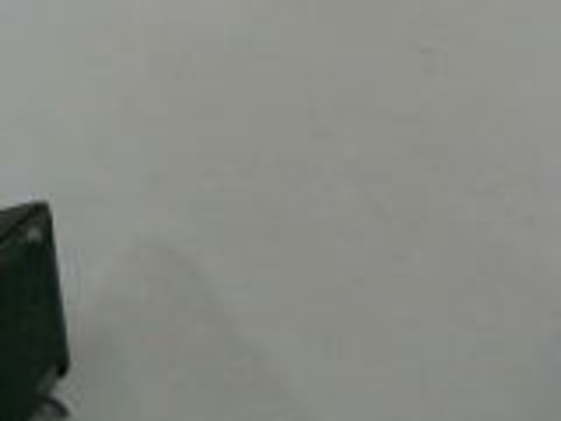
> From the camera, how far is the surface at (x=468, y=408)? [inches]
3.9 in.
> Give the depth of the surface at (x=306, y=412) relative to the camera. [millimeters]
100 mm.
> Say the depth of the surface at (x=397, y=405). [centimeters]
10.0 cm.
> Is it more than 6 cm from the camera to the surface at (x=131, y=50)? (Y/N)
Y.
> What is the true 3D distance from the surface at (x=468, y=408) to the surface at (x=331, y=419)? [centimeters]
1.8 cm.
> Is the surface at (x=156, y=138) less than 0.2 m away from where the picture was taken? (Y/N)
Y.
